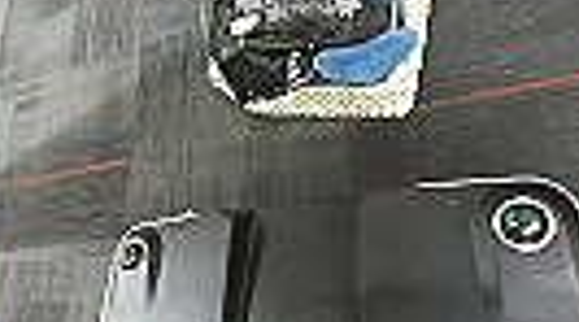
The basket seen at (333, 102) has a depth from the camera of 72.9 centimeters.
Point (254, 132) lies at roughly 90.1 centimeters from the camera.
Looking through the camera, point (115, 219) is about 103.7 centimeters away.
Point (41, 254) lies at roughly 114.0 centimeters from the camera.
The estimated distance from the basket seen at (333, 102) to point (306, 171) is 16.6 centimeters.
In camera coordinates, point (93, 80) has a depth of 124.0 centimeters.
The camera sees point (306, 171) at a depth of 81.4 centimeters.
